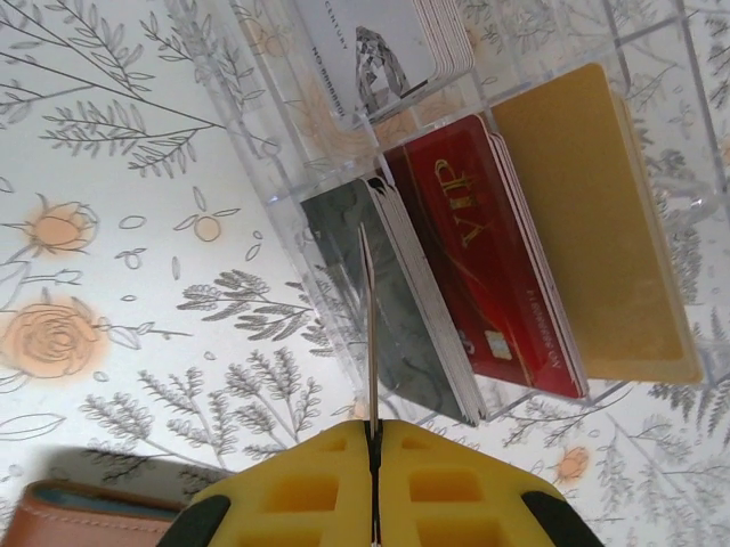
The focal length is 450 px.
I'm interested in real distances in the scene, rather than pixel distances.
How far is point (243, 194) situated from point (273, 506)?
131 millimetres

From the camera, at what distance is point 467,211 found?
0.134 m

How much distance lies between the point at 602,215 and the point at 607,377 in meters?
0.055

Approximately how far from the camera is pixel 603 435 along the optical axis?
0.806ft

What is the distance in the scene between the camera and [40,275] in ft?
0.495

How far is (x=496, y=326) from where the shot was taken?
0.148 metres

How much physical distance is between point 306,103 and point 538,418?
0.621 ft

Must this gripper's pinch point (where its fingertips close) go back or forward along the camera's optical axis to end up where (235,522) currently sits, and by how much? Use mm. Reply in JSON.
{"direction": "back", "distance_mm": 36}

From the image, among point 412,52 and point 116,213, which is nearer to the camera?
point 412,52

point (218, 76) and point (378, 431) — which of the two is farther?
point (218, 76)

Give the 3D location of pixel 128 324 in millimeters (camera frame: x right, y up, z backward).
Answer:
(-88, -19, -161)

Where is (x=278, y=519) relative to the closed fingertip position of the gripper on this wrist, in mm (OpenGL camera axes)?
(-13, 3, 35)

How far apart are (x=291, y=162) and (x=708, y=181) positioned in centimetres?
24.5

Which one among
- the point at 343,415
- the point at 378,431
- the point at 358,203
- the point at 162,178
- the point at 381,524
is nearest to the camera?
the point at 381,524

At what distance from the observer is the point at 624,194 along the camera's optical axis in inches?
4.41

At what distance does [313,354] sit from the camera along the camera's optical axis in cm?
18.6

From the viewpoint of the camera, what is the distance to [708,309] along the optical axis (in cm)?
26.7

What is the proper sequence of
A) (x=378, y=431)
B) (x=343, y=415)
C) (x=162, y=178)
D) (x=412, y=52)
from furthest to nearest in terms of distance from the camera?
(x=343, y=415) > (x=162, y=178) > (x=412, y=52) > (x=378, y=431)

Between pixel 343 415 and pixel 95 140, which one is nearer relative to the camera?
pixel 95 140

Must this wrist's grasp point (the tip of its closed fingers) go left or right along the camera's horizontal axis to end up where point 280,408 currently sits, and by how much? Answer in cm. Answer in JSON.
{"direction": "left", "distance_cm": 3.7}

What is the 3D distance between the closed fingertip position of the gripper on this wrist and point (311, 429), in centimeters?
10.3

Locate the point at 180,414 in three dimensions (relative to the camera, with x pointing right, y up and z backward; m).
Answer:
(-0.072, -0.054, -0.170)

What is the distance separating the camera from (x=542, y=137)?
0.388 ft

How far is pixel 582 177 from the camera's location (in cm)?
11.6

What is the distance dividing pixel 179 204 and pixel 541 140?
0.125m

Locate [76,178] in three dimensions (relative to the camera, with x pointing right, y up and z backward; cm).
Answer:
(-10.1, 3.3, -15.2)

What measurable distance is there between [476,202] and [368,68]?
0.050 metres
